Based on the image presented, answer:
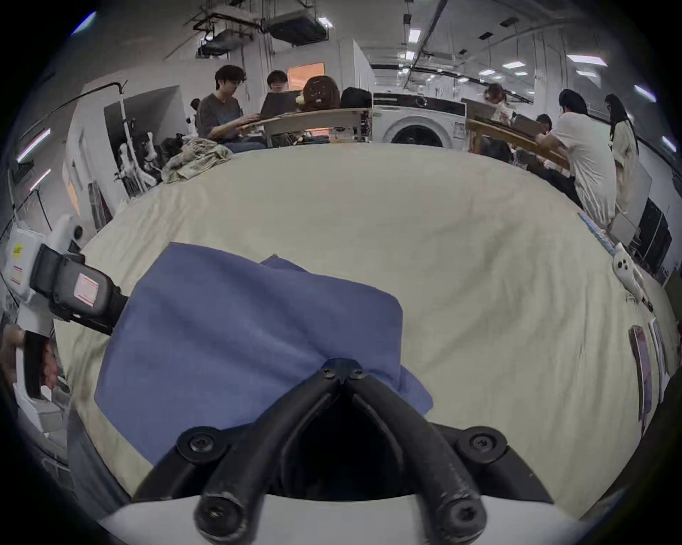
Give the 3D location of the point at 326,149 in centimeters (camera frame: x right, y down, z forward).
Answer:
(-5.1, -44.1, 64.0)

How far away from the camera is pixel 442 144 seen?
3.278 ft

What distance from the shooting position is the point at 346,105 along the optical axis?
3.385 ft

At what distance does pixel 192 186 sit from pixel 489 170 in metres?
0.913

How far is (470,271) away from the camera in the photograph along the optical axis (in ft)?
0.576

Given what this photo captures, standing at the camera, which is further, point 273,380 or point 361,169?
point 361,169

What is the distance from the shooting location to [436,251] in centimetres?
19.8

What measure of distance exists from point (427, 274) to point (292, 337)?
0.129 meters

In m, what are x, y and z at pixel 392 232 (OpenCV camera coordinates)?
(0.060, -0.046, 0.225)

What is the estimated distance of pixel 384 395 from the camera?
69 millimetres

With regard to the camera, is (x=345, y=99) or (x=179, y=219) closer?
(x=179, y=219)

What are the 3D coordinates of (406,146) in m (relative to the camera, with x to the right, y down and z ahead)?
(0.249, -0.481, 0.650)

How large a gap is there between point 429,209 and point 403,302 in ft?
0.569

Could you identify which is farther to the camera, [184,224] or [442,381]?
[184,224]

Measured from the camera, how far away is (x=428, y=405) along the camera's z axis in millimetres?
99

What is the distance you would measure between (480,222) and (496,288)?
5.04 inches

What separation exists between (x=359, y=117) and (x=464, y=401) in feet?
4.847

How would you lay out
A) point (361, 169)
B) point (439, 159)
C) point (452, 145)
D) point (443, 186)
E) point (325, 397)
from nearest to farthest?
point (325, 397) → point (443, 186) → point (361, 169) → point (439, 159) → point (452, 145)

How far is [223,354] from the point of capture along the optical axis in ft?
0.391

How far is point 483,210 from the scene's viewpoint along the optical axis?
26.4cm

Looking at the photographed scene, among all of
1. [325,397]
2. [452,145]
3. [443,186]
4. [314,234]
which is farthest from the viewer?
[452,145]

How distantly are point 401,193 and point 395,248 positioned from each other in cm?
14.8

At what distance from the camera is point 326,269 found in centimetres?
18.6
